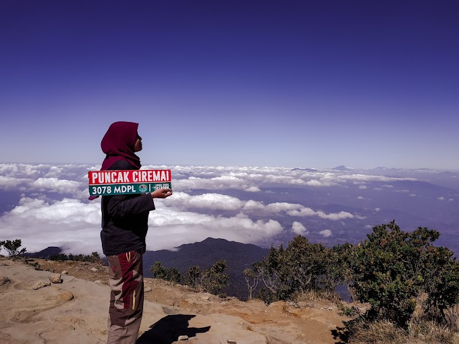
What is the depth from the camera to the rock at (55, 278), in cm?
723.4
